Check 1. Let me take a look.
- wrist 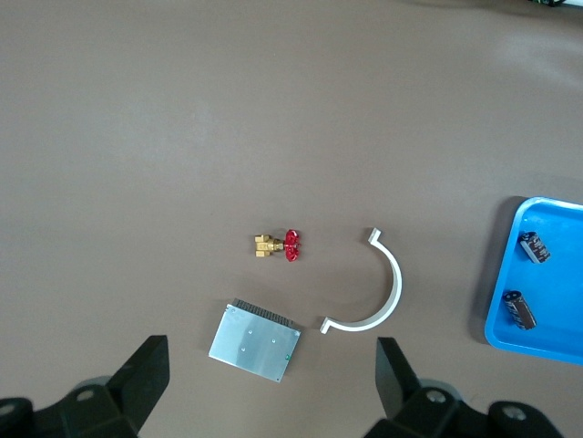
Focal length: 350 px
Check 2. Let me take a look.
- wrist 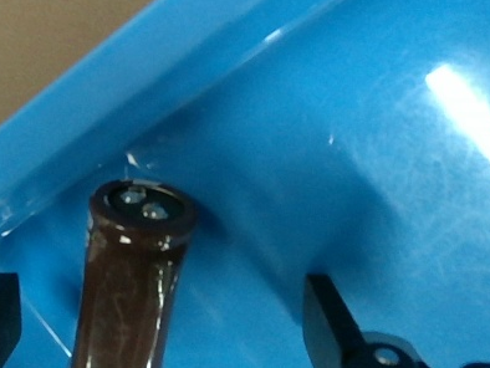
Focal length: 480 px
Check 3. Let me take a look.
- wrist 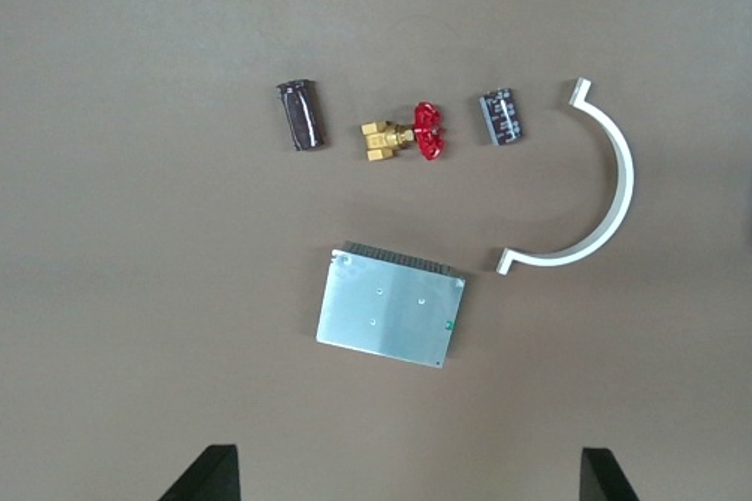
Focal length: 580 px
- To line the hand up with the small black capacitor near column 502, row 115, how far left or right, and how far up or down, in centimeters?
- right: 6.2 centimeters, then up: 16.1 centimeters
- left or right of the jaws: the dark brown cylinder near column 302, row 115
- left
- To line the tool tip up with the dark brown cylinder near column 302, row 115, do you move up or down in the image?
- up
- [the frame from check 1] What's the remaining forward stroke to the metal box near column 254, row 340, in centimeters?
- approx. 40.7 centimeters
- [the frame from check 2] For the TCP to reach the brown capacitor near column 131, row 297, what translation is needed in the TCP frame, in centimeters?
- left: 0.5 centimeters, then up: 2.0 centimeters, then back: 3.9 centimeters
